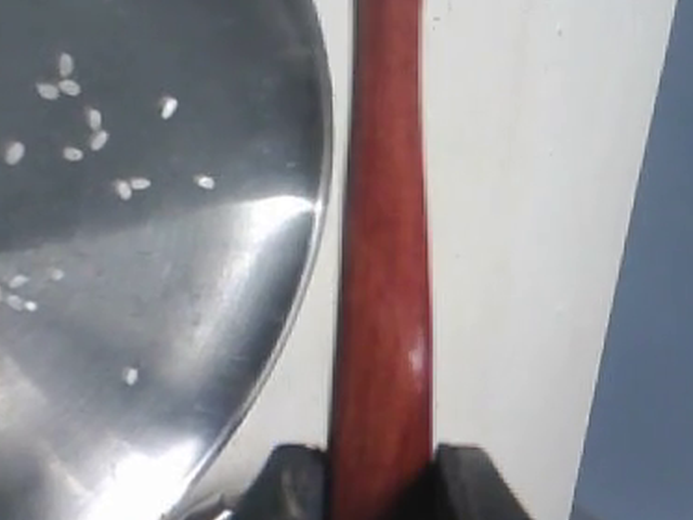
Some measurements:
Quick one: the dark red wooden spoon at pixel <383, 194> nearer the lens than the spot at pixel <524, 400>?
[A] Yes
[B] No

A

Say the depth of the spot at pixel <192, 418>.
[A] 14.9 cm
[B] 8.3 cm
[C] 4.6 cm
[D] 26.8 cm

D

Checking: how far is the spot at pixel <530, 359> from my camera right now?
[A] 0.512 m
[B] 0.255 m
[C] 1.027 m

A

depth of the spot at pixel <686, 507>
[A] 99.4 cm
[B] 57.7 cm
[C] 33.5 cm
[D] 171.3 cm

A

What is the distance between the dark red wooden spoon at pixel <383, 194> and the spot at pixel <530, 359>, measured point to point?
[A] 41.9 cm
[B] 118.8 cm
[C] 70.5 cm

A

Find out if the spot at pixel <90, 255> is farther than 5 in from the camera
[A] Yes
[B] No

A

